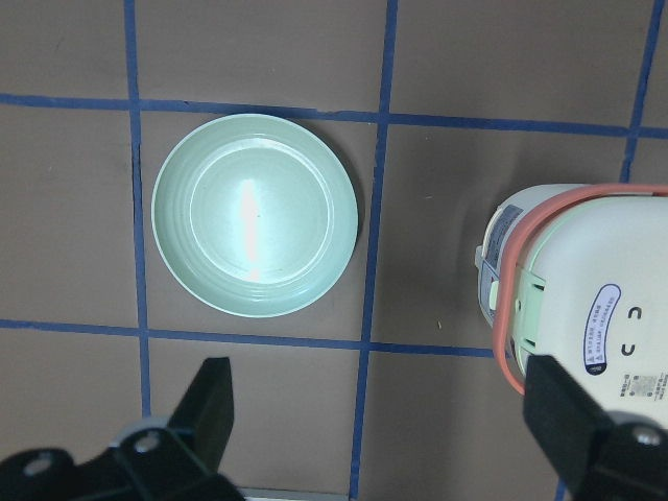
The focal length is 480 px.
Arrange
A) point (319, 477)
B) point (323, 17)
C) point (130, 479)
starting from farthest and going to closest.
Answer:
point (319, 477), point (323, 17), point (130, 479)

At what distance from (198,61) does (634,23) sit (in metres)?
0.415

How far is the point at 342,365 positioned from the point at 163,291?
0.206 meters

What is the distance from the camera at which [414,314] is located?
19.98 inches

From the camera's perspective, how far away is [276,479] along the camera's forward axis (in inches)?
21.41

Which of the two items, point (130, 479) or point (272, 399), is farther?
point (272, 399)

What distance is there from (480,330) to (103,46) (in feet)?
1.548

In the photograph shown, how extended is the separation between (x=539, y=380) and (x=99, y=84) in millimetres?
486

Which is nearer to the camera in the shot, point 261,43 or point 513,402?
point 261,43

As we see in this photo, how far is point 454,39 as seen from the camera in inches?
18.08

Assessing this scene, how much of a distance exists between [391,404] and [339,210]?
21.9cm

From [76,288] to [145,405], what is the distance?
0.482ft

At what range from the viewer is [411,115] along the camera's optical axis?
47.2cm

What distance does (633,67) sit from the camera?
46.0 centimetres

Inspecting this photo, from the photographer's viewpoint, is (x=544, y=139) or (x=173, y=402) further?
(x=173, y=402)

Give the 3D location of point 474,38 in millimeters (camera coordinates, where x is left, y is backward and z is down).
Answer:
(-130, -459, -203)

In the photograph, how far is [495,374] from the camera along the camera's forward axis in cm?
51.7

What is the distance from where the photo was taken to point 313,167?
1.570 feet

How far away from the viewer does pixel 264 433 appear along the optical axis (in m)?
0.535

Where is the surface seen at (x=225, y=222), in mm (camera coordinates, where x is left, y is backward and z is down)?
(112, -491, -30)

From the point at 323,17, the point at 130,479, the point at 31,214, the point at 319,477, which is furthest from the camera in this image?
the point at 319,477

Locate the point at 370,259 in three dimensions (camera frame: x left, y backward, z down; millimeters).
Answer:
(-34, -498, 7)

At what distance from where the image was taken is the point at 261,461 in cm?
54.1
